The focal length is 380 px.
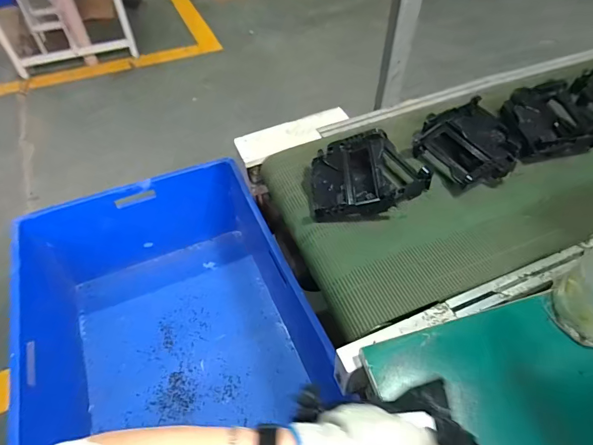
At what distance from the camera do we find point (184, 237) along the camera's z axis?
4.212ft

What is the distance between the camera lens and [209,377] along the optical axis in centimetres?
113.5

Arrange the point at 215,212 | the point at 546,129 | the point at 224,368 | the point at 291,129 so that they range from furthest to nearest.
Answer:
the point at 215,212 > the point at 224,368 > the point at 291,129 > the point at 546,129

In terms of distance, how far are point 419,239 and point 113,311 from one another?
93.0cm

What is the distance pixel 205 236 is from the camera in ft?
4.33

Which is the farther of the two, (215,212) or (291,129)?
(215,212)

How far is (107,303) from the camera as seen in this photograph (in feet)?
3.86

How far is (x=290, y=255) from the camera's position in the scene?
105.5cm

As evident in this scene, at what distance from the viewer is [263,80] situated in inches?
95.43

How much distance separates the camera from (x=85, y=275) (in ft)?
3.76

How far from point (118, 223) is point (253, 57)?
77.35 inches

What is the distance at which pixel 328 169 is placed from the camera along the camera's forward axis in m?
0.83

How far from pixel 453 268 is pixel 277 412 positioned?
632 millimetres

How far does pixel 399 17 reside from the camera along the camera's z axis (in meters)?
0.85

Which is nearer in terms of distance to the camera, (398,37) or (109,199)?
(398,37)

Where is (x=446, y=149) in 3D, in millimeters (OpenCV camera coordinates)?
(338, -164, 860)

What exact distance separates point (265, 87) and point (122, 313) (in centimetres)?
165.8

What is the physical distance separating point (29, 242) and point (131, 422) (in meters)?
0.57

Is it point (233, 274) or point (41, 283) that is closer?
point (41, 283)

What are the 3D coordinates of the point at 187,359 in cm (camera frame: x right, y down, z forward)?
(-33.2, 41.6, 116.3)

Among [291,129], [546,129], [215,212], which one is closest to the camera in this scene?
[546,129]

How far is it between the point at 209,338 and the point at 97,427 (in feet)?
1.21

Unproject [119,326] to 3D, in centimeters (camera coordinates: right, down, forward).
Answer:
(-54.2, 31.7, 117.0)
